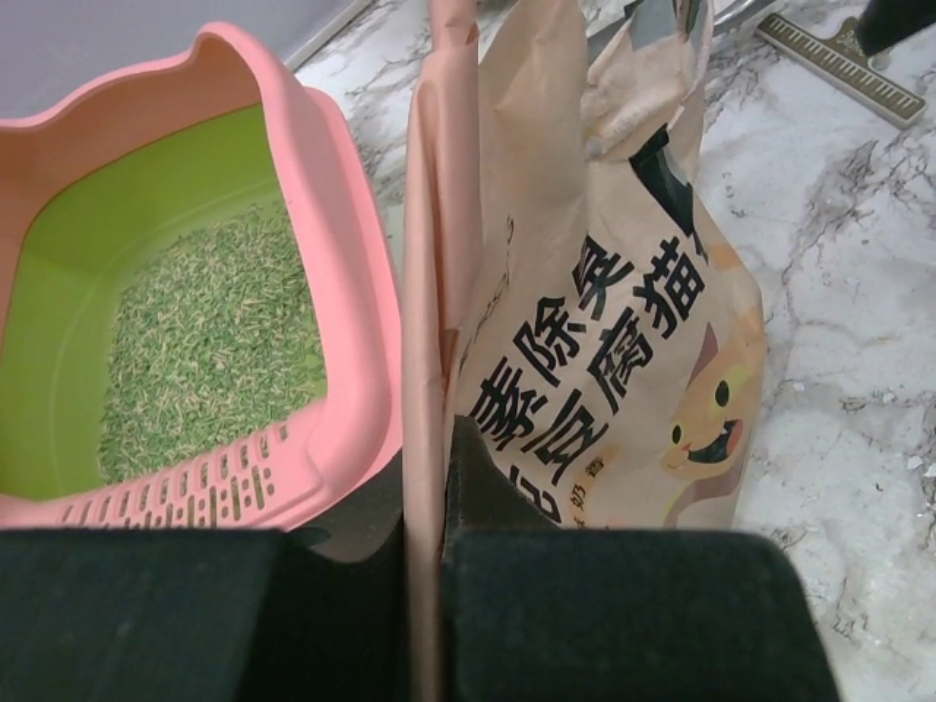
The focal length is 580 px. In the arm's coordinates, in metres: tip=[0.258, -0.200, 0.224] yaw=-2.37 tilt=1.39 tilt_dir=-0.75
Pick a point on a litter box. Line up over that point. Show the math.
Litter box: at (164, 145)
Spot straight below the gripper: (548, 561)
Offset right in the picture ≈ -0.274 m
Offset up in the picture ≈ 0.315 m
Picture right, in the arm's axes = (cos(yaw), sin(yaw)) = (cos(-2.37), sin(-2.37)) = (-0.717, -0.697)
Picture up, in the arm's axes = (-sin(yaw), cos(yaw)) = (0.697, -0.717)
Move = offset right * picture right + offset up * picture up = -0.274 * (-0.717, -0.697) + 0.315 * (0.697, -0.717) = (0.416, -0.035) m
New position = tip + move = (0.258, -0.200) + (0.416, -0.035) = (0.674, -0.235) m
Distance to move = sqrt(0.416^2 + (-0.035)^2) = 0.417 m
Already lined up (within 0.02 m)? 0.417 >= 0.02, so no
